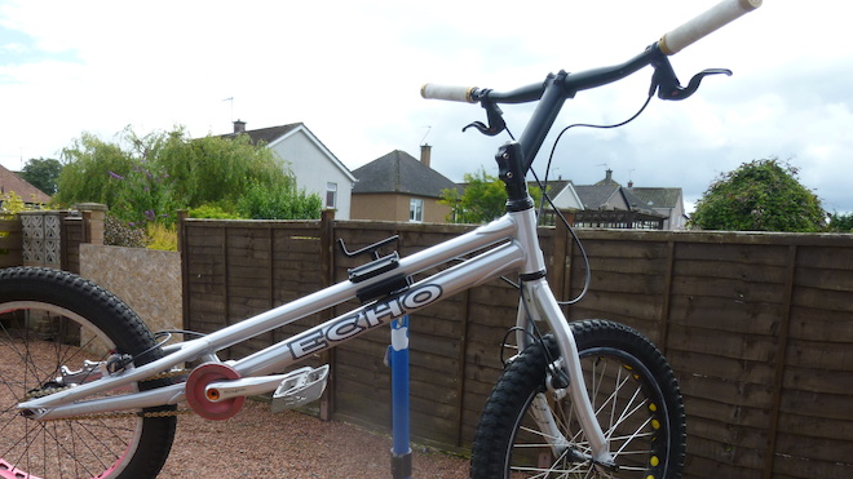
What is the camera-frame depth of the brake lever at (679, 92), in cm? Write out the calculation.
Edge pixels: (656, 63), (732, 75)
Real span across the line of sight: about 11.1 cm
Span in pixels = sqrt((732 - 656)^2 + (75 - 63)^2) = 77 px
Focal length: about 750 px
Depth = focal length * real span / span in pixels = 750 * 11.1 / 77 = 108.1 cm
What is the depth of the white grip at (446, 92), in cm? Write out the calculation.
Edge pixels: (419, 91), (478, 96)
Real span across the line of sight: about 11.8 cm
Span in pixels = sqrt((478 - 419)^2 + (96 - 91)^2) = 59 px
Depth = focal length * real span / span in pixels = 750 * 11.8 / 59 = 150.0 cm
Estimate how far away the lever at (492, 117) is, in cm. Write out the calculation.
Edge pixels: (486, 95), (464, 131)
Real span across the line of sight: about 8.3 cm
Span in pixels = sqrt((486 - 464)^2 + (131 - 95)^2) = 42 px
Depth = focal length * real span / span in pixels = 750 * 8.3 / 42 = 148.2 cm
